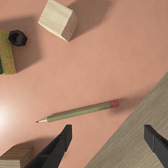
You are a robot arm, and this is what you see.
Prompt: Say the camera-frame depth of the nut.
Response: About 173 millimetres.

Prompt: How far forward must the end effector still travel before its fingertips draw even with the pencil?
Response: About 24 millimetres.

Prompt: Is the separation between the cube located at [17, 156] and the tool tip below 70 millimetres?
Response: No.

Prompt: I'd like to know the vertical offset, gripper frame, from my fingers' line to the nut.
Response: Up by 123 millimetres.

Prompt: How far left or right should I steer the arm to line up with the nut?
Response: Left by 132 millimetres.

